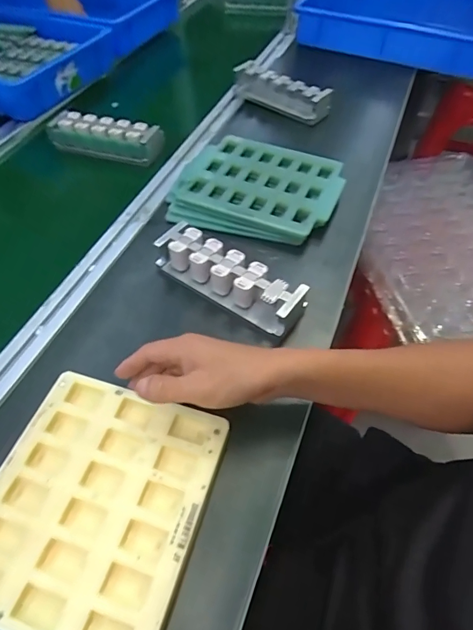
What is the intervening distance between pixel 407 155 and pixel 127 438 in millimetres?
2198

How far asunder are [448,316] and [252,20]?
1.033 m

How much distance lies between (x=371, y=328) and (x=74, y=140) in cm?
64.8

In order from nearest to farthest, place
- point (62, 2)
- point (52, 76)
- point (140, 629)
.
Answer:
point (140, 629), point (52, 76), point (62, 2)

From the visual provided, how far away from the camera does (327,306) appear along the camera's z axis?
506 millimetres

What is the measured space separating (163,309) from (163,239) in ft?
0.281

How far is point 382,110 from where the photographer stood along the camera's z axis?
848mm

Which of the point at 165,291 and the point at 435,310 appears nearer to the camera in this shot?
the point at 165,291

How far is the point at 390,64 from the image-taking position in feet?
3.039

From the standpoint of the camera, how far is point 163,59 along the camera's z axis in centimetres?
111.3

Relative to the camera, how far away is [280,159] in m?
0.655

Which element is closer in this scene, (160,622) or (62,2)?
(160,622)

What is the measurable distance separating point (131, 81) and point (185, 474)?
1034 mm

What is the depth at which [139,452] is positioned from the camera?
370 millimetres

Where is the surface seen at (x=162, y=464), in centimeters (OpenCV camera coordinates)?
(-6.5, 13.2, 36.4)

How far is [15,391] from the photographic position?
43.5 cm

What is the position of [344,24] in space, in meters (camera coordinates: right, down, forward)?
(0.232, -0.627, 0.885)

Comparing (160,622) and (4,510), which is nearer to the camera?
(160,622)

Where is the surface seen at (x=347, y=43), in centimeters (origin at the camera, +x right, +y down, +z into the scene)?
(24.7, -60.5, 91.6)

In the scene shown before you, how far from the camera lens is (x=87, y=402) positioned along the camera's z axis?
0.400 meters

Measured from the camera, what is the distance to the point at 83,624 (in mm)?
295

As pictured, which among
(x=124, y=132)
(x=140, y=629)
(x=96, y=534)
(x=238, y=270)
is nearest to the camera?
(x=140, y=629)

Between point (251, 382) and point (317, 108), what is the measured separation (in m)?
0.591
